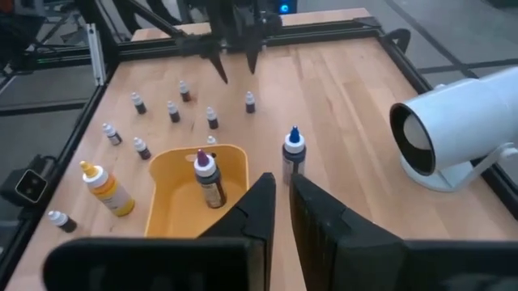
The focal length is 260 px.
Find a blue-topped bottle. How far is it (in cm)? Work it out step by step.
Position in the image: (294, 146)
Edge pixels: (282, 155), (305, 155)
Size in the image = 305 − 282 = 23 px
Actual size ≈ 3.2 cm
Depth = focal length × actual size ÷ size in the image = 260 × 3.2 ÷ 23 = 36.2 cm
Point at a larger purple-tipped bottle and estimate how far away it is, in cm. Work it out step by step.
Position in the image: (205, 166)
Edge pixels: (199, 182), (220, 173)
Size in the image = √((220 − 199)² + (182 − 173)²) = 23 px
Actual size ≈ 3.1 cm
Depth = focal length × actual size ÷ size in the image = 260 × 3.1 ÷ 23 = 35.0 cm
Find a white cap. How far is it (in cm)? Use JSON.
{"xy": [211, 113], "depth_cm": 51.5}
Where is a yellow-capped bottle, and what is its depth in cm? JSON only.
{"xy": [105, 187], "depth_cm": 36.1}
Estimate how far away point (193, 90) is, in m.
0.619
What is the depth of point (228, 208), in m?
0.407
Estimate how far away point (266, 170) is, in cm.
45.4
